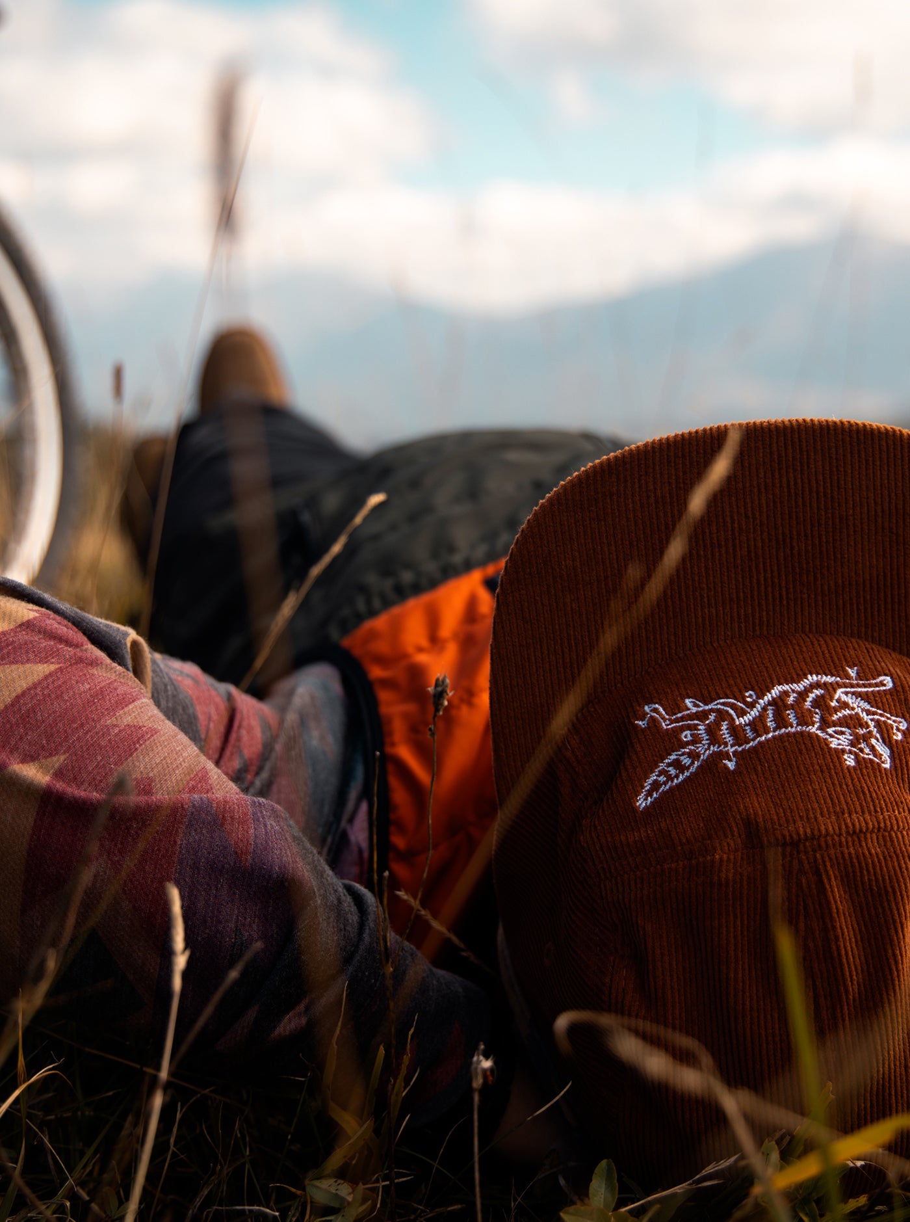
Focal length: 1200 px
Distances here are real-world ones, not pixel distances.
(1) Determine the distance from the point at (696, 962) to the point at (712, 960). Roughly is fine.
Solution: About 6 millimetres.
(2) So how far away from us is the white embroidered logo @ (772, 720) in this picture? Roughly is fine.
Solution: It's about 386 millimetres away.
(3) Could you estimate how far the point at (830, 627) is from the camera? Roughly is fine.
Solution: The point at (830, 627) sits about 404 millimetres away.
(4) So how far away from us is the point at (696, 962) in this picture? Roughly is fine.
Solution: It's 378 millimetres away.
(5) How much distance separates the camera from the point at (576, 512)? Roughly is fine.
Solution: Looks like 405 millimetres.
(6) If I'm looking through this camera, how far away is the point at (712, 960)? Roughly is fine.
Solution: I'd estimate 375 millimetres.
